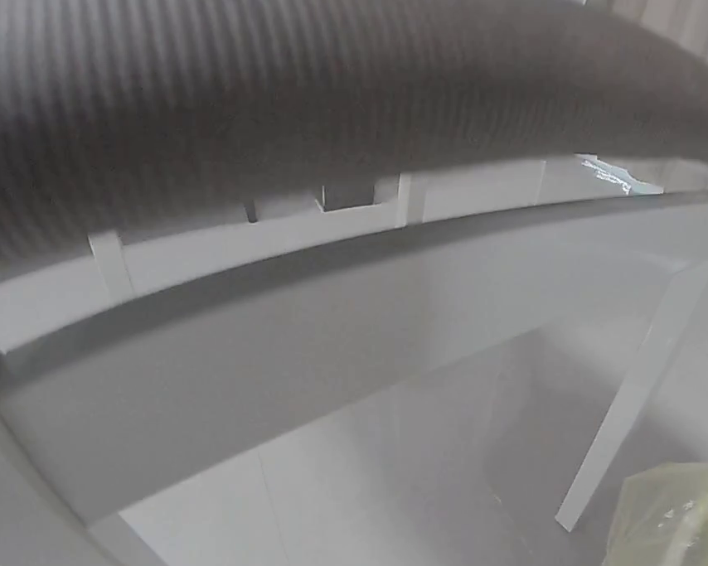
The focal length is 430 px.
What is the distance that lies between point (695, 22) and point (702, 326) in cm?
123.0

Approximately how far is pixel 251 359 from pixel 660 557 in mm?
221

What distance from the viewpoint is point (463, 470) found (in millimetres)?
477

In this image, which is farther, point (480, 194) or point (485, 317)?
point (480, 194)

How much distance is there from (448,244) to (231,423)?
0.222 ft

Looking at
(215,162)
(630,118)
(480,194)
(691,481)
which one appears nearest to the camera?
(215,162)

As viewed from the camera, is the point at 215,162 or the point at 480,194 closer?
the point at 215,162

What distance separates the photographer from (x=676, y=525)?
0.538ft

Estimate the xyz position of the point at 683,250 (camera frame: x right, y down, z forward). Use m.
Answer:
(0.159, -0.025, 0.174)

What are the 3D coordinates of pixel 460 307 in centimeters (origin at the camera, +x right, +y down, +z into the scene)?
(3.0, 0.7, 12.4)

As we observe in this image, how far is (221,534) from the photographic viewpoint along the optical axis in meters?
0.441

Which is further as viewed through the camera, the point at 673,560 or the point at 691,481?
the point at 691,481

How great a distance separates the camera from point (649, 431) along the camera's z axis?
491 mm

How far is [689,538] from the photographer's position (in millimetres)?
154

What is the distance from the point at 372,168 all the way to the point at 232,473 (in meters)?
0.521

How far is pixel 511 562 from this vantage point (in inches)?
14.36

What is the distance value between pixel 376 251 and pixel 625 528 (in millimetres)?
237

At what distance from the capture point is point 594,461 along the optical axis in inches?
12.72

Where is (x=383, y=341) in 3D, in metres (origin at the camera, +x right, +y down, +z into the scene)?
(0.007, 0.015, 0.115)

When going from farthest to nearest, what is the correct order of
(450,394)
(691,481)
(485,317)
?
(450,394) > (691,481) > (485,317)

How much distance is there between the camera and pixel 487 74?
0.073 meters

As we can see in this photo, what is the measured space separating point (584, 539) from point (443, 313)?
1.416 feet

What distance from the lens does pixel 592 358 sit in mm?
638
